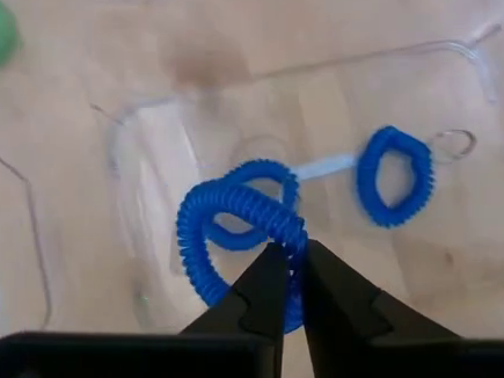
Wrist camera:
A grasp on the blue coil at (389, 139) requires a jaw opening of about 4.4 centimetres.
The range from the camera to the blue spring keychain at (223, 195) is 11.0 centimetres.
